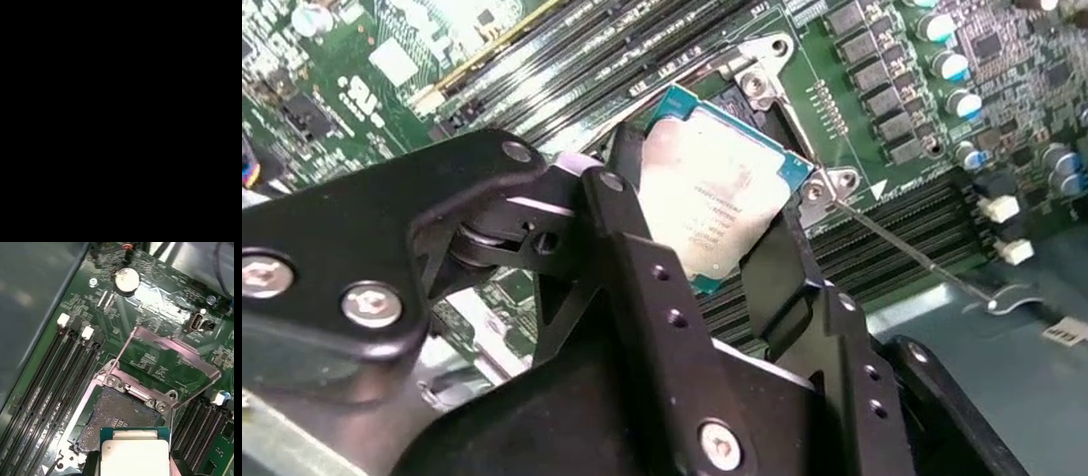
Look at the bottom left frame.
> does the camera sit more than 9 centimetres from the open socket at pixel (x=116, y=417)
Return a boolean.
True
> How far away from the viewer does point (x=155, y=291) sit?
20.3 centimetres
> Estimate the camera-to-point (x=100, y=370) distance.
19.6 centimetres
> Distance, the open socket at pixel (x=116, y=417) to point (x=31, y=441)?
7.2 centimetres
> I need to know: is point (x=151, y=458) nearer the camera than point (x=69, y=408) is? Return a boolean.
True
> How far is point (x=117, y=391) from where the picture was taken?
19.6 centimetres
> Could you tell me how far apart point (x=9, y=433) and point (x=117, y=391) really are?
9.4 centimetres
